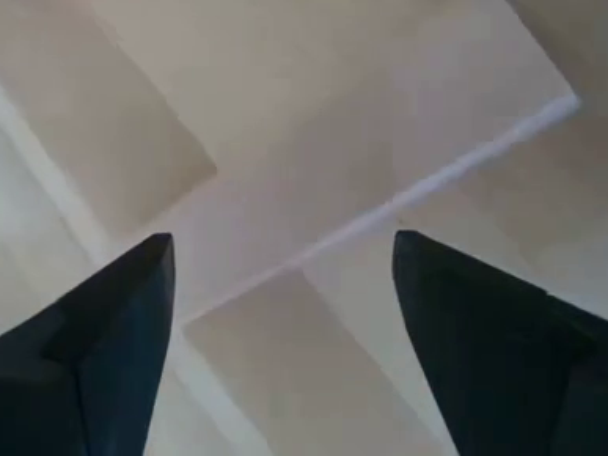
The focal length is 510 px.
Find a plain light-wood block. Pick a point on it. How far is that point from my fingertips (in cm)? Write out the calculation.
Where the fingertips would meet: at (291, 257), depth ≈ 10.9 cm
Plain light-wood block: at (473, 91), depth ≈ 11.3 cm
Ahead = object depth - fingertip depth = 11.3 - 10.9 = 0.4 cm
Right of the fingertips ≈ 4.1 cm
Down from the fingertips ≈ -3.6 cm
Total distance = sqrt(ahead^2 + right^2 + down^2) = sqrt(0.4^2 + 4.1^2 + (-3.6)^2) = 5.5 cm
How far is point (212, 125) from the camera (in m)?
0.14
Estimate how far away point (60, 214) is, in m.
0.18
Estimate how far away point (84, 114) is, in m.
0.17
